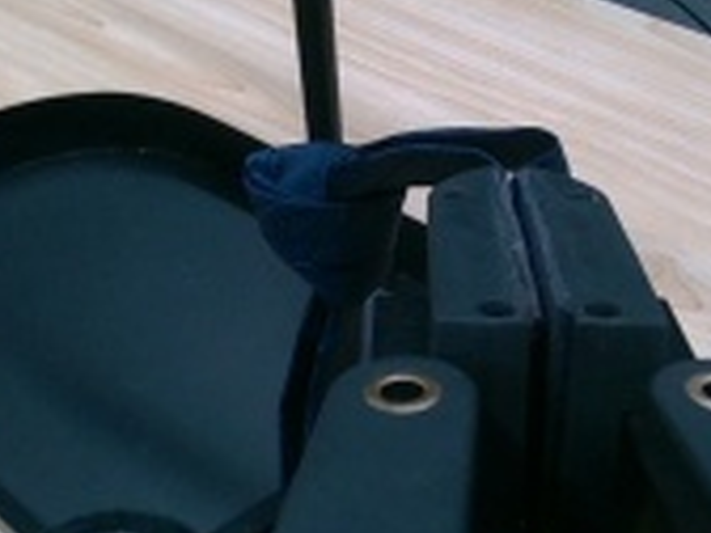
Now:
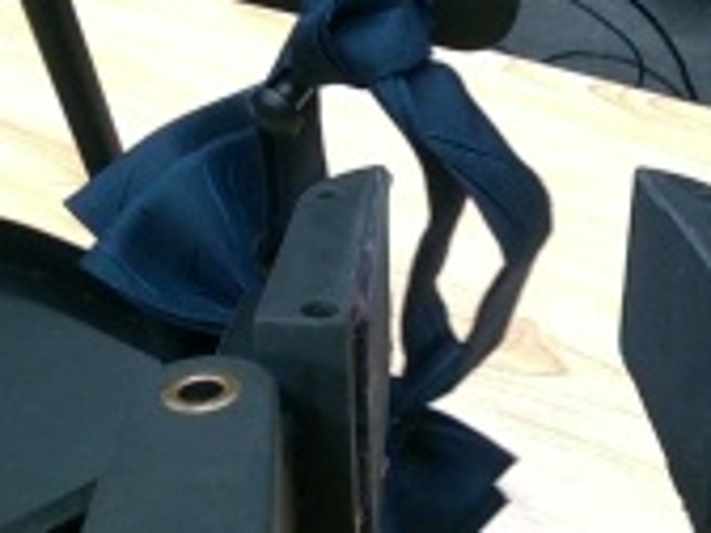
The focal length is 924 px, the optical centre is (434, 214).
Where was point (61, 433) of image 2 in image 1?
[223, 305]
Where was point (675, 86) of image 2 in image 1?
out of view
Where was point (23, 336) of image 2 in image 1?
[187, 216]
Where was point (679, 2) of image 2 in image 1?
out of view
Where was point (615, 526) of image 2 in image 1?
out of view
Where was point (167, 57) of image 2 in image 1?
out of view
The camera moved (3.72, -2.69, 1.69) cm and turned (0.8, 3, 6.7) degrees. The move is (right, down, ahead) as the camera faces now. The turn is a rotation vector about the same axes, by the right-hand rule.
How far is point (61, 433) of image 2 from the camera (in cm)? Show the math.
Same point in image 1: (223, 305)
Lens distortion: small
Without the rotation = (223, 305) rotated by (-0.8, -3, -6.7) degrees = (184, 347)
Disparity in x = 184 - 61 = 123 px
Pixels from centre = 184 - 434 = -250 px
Depth = (focal length · move right - pixels from centre · move ahead) / disparity = (924 · 3.72 - (-250) · 1.69) / 123 = (3437.28 - (-422.5)) / 123 = 3859.78 / 123 = 31.4 cm
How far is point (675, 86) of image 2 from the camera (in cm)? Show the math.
Same point in image 1: out of view, so can't triangulate
Depth ≈ 151.6 cm
